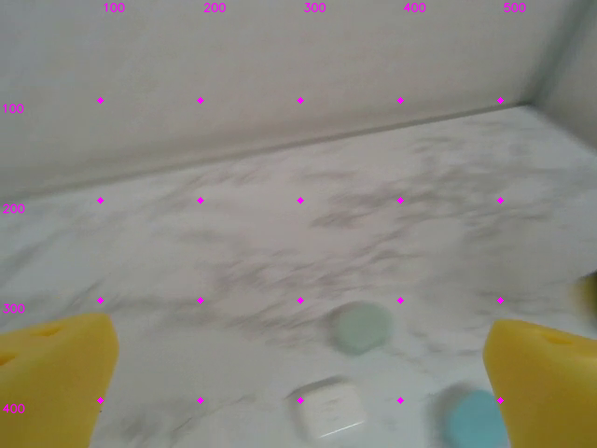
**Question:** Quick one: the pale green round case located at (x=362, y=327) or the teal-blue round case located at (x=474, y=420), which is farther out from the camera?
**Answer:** the pale green round case

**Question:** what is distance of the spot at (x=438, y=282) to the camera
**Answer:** 430mm or so.

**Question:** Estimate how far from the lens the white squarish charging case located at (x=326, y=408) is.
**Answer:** Approximately 324mm.

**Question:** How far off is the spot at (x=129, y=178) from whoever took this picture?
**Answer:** Somewhere near 535mm.

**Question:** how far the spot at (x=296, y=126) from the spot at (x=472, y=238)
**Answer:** It's about 329mm.

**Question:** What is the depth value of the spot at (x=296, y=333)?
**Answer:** That's 376mm.

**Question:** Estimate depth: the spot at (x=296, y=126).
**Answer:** Around 623mm.

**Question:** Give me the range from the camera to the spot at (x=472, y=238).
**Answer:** It's 483mm away.

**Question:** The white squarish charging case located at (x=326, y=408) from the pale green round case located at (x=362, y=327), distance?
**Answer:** ~89mm

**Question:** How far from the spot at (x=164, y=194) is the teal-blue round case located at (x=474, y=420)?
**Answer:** About 444mm.

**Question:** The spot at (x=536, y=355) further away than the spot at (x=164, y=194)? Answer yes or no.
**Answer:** No

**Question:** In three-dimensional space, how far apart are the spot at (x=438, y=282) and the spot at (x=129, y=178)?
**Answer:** Roughly 448mm.

